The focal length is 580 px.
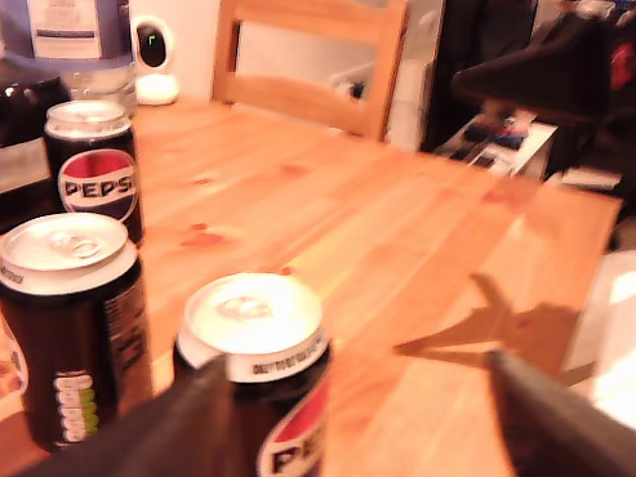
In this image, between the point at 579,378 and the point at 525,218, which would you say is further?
the point at 525,218

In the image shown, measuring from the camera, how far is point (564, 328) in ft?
1.441

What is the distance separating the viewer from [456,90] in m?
0.347

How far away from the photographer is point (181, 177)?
25.40 inches

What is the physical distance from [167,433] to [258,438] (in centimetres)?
13.1

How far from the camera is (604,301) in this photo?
47.7cm

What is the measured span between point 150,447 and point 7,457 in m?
0.263

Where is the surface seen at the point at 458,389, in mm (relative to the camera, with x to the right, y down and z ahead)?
(90, 97, 371)

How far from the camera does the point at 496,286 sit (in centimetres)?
48.5

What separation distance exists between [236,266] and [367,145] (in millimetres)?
358

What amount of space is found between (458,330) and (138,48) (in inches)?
25.04

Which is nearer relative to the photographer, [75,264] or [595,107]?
[75,264]

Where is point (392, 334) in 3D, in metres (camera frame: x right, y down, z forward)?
(0.054, 0.069, 0.418)

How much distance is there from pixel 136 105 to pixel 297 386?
0.694m

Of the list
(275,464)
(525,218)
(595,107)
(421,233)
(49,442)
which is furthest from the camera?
(525,218)

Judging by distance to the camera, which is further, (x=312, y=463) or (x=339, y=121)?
(x=339, y=121)

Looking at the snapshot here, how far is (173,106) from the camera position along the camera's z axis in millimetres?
875

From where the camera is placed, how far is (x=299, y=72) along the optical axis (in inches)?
54.53

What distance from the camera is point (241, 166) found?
685mm

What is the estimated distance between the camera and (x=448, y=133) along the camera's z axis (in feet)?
6.560

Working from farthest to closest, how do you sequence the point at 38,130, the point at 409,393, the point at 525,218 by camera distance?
the point at 525,218, the point at 38,130, the point at 409,393

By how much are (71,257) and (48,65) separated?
529mm

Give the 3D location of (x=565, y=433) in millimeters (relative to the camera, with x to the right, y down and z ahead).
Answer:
(40, 31, 93)
